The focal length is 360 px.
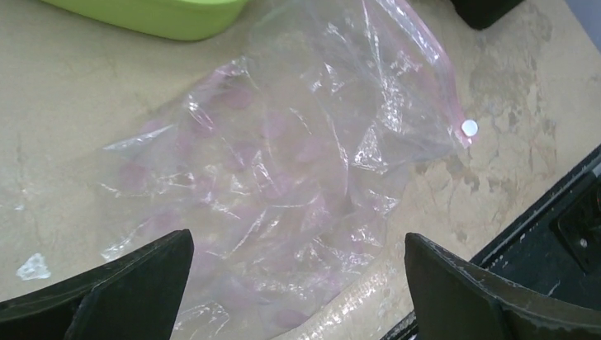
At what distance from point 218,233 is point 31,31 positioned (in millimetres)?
208

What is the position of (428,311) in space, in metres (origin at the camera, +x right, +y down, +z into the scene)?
(0.042, 0.046, 0.113)

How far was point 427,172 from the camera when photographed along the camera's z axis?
36.3cm

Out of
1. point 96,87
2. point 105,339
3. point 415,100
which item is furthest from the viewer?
point 415,100

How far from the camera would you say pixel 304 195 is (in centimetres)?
30.8

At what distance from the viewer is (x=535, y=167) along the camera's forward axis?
421 millimetres

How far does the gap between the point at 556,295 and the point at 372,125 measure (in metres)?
0.270

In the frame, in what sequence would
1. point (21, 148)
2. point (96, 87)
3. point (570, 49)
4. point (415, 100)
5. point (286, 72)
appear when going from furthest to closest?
point (570, 49), point (286, 72), point (415, 100), point (96, 87), point (21, 148)

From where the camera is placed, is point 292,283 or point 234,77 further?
point 234,77

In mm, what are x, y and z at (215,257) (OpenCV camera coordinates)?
(-64, 66, 270)

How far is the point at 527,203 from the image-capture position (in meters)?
0.399

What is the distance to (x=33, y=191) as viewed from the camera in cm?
24.6

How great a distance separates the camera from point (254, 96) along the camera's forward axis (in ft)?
1.057

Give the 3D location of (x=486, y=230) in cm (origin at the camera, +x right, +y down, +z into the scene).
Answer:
(19.7, 6.4, 36.6)

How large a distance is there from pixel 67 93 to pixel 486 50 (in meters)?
0.467

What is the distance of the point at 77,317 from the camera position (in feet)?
0.250

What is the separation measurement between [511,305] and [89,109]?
0.297m

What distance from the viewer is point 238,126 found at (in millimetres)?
309

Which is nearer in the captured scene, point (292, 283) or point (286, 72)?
point (292, 283)

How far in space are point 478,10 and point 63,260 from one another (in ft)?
1.630

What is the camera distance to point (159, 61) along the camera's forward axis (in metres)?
0.305

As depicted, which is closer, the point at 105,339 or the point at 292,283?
the point at 105,339

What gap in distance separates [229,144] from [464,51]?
32.5 cm
